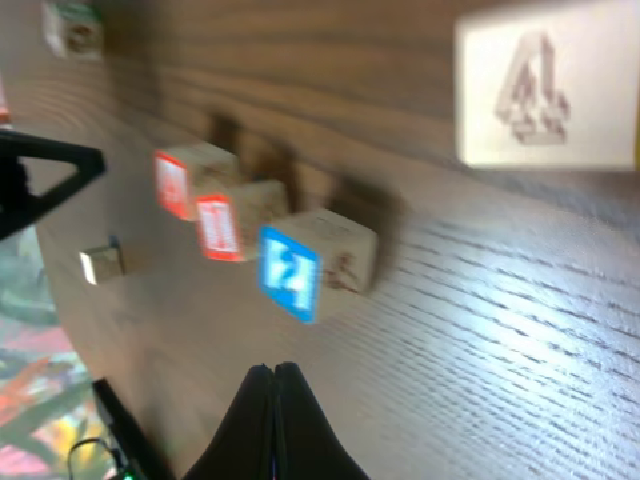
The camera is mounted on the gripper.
- To move the block at pixel [318, 247] onto the spot where the cube at pixel [235, 208] is, which way and how far in camera left/right, up/down and forward/back?
[a] 3.0 cm left; 1.5 cm up; 3.4 cm forward [b] 3.0 cm right; 1.5 cm up; 3.4 cm forward
- [a]
- Is the 2.2 cm opening of the gripper too small for the block at pixel [318, 247]?
[a] No [b] Yes
- [b]
- Is the cube at pixel [235, 208] too wide to be grasped by fingers that can open only to 8.7 cm?
[a] No [b] Yes
- [a]
